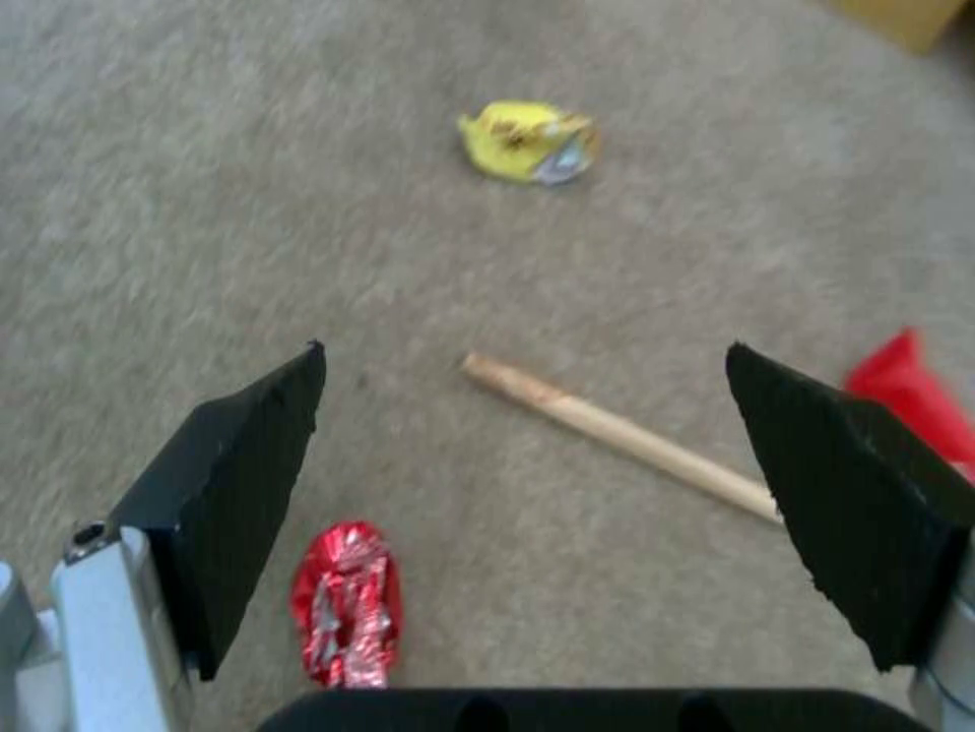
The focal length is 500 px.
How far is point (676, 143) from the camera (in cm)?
45.9
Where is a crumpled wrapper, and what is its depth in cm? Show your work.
Position in the image: (344, 603)
Endpoints: (292, 605), (401, 603)
Apparent size = sqrt((401 - 292)^2 + (605 - 603)^2) = 109 px
Physical size: about 5.4 cm
Distance = focal length * physical size / apparent size = 500 * 5.4 / 109 = 24.8 cm
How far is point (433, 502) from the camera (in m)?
0.302
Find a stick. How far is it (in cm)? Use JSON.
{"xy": [620, 435], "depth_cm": 33.2}
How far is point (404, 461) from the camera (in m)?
0.307
